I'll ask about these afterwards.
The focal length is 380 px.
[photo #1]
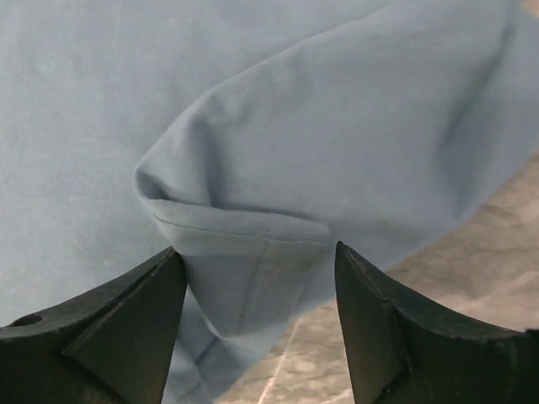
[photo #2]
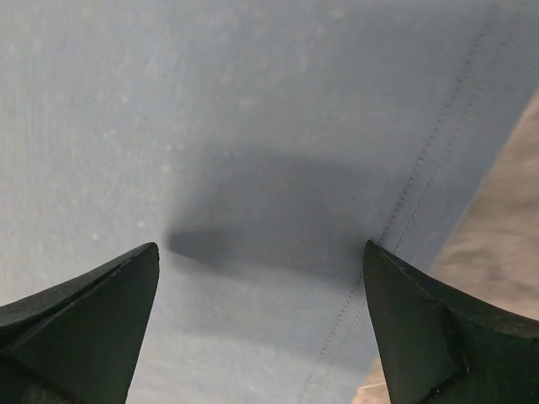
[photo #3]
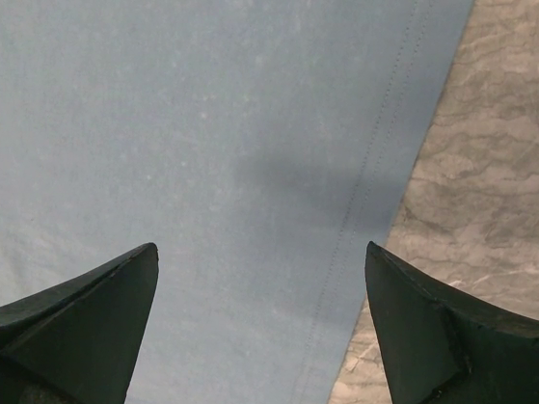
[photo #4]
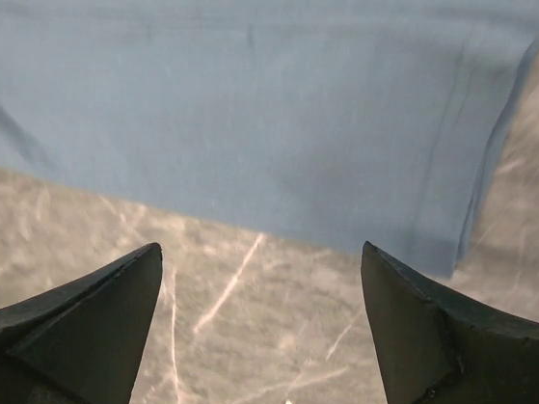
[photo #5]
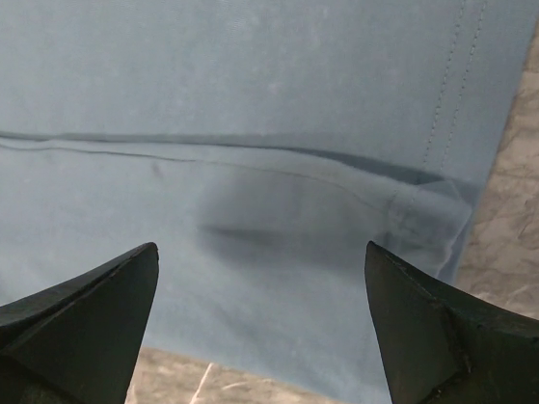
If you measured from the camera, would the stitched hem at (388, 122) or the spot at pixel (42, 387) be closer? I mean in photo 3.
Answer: Looks like the spot at pixel (42, 387).
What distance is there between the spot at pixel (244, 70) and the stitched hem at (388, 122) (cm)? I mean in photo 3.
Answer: That's roughly 7.5 cm.
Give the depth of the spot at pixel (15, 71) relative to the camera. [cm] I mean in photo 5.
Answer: 18.7 cm or so.
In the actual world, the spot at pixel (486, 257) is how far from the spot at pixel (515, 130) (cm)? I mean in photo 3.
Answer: 6.7 cm or so.
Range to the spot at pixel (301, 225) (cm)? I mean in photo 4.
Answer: 22.5 cm.
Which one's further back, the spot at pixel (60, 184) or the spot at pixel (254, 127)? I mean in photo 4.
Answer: Probably the spot at pixel (60, 184).
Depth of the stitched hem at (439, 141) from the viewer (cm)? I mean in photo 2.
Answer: About 12.7 cm.
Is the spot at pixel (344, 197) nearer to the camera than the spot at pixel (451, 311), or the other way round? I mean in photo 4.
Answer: It's the spot at pixel (451, 311).
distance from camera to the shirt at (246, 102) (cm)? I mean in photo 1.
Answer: 15.1 cm from the camera.
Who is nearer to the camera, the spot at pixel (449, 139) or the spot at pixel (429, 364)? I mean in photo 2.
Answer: The spot at pixel (429, 364), I think.
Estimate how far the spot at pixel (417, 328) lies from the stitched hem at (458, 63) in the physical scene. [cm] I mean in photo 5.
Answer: approx 9.5 cm
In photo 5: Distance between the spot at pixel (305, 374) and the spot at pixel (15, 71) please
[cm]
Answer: Estimated: 21.3 cm.
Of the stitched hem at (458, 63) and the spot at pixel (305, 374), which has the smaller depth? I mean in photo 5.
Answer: I'd say the stitched hem at (458, 63).
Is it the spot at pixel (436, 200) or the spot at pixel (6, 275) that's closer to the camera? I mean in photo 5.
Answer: The spot at pixel (436, 200), by the look of it.
